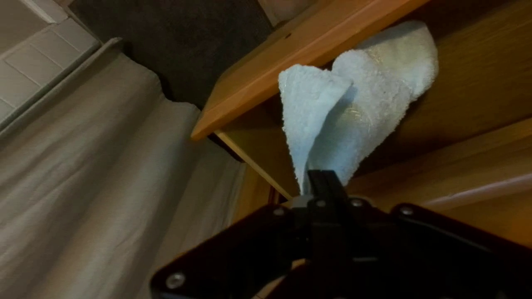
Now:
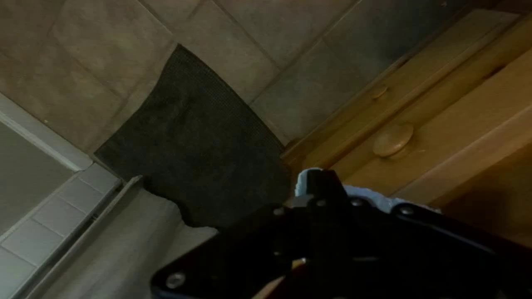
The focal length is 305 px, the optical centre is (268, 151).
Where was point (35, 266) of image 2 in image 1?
[12, 108]
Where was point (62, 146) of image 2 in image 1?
out of view
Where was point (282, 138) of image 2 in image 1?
[272, 17]
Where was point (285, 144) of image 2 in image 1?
[274, 25]
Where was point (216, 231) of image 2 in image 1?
[195, 110]
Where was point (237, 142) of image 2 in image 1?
[225, 15]
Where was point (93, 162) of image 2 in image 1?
[68, 16]
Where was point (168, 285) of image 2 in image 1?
on the gripper
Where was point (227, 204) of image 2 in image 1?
[208, 83]
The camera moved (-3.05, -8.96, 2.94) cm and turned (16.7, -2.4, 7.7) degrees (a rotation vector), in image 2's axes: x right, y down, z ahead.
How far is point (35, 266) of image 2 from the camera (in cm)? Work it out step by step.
Match in image 1: (12, 108)
Lens distortion: small
With the camera's turn undone = (12, 108) rotated by (-16.7, 2.4, -7.7) degrees = (31, 231)
Shift in y = 231 − 266 = -35 px
Pixels from centre = 231 − 151 = 80 px
Depth = (focal length × move down − pixels from centre × move ahead) / shift = (305 × (-8.96) − 80 × 2.94) / (-35) = (-2732.8 − 235.2) / (-35) = -2968 / (-35) = 84.8 cm
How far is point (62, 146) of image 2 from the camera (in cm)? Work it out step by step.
Match in image 1: out of view, so can't triangulate
Estimated depth ≈ 112.2 cm
